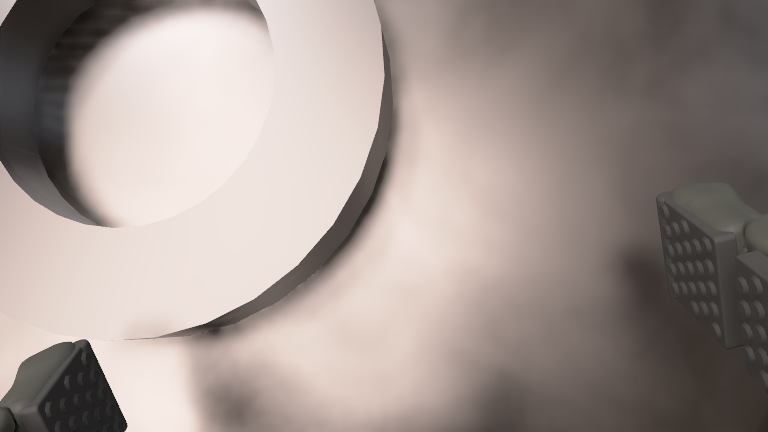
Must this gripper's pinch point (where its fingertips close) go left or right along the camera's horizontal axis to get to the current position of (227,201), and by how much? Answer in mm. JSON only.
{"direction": "left", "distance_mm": 36}

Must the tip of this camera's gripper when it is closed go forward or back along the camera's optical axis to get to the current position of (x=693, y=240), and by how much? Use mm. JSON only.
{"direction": "back", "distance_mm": 22}

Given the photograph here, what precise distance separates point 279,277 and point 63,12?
4.06 inches

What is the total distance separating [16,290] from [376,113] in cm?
9.7

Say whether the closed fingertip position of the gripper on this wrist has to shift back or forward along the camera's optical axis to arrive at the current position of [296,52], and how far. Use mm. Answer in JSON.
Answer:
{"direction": "forward", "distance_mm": 30}

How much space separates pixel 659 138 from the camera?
0.188 metres

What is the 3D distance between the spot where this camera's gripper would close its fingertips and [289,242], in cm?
3.4

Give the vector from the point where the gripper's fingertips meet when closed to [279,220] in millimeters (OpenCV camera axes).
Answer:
(-24, -19, 24)

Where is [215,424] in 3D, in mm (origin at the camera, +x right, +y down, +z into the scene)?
(-44, 54, 189)

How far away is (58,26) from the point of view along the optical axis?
207 mm

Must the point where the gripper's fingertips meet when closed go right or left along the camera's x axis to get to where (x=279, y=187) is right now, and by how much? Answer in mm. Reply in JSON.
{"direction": "left", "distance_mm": 24}

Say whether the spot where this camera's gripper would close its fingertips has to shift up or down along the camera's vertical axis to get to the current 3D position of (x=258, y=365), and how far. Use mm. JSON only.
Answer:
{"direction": "down", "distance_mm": 19}

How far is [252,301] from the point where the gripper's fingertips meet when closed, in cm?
3.8

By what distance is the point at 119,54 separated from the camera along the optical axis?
0.207 meters

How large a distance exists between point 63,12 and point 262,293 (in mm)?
103

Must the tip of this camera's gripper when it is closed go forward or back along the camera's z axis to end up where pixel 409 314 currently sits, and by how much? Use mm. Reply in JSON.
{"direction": "forward", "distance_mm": 39}

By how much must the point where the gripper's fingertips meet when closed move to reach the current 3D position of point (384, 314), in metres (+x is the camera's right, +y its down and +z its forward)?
(0.001, 0.005, 0.040)

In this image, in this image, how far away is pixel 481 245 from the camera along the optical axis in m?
0.188

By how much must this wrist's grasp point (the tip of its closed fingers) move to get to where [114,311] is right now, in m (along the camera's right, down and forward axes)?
(-0.063, 0.003, 0.025)

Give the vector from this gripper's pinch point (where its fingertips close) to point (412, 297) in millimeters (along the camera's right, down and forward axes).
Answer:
(8, 1, 40)
